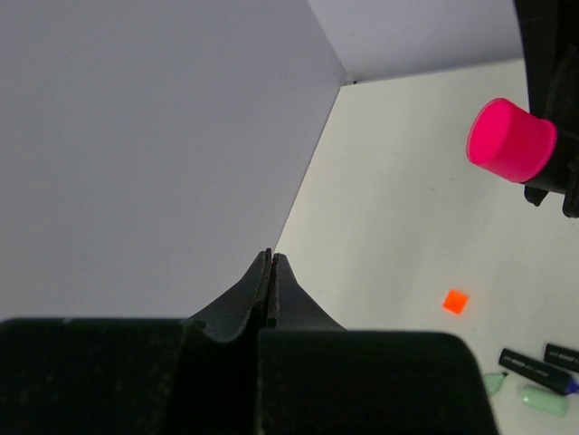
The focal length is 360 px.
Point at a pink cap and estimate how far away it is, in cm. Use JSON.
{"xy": [511, 142], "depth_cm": 13.2}
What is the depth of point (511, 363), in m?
0.460
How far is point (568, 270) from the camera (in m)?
0.484
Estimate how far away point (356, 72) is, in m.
0.924
